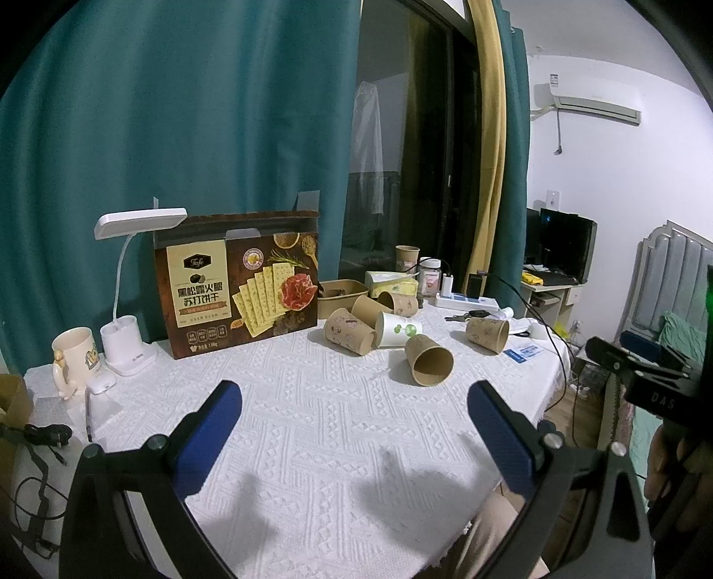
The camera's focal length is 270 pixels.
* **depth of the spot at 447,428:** 34.3cm.
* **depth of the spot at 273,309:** 54.7cm.
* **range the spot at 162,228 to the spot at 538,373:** 73.2cm.
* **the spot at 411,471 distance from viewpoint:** 27.5cm.
